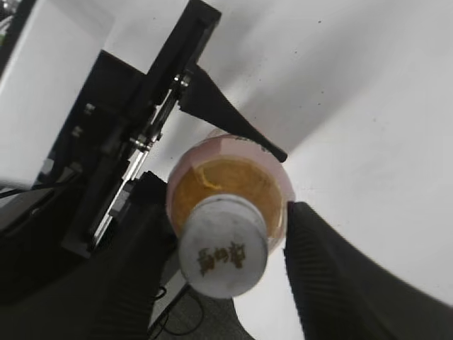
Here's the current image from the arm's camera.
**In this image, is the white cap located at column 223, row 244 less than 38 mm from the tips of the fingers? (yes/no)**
Yes

